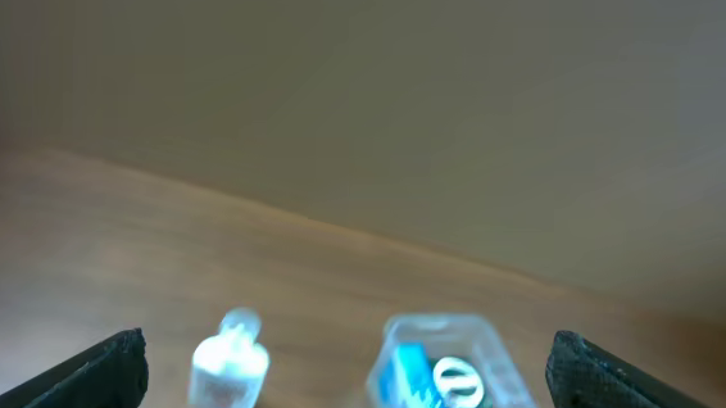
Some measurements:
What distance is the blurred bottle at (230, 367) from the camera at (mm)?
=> about 337 mm
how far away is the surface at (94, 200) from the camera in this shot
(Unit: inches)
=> about 21.6 in
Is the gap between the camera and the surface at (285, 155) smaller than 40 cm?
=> no
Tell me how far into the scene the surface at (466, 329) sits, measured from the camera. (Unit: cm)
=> about 45.9 cm
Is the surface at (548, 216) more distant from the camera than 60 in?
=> no
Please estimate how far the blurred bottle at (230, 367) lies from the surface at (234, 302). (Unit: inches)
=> about 6.7 in
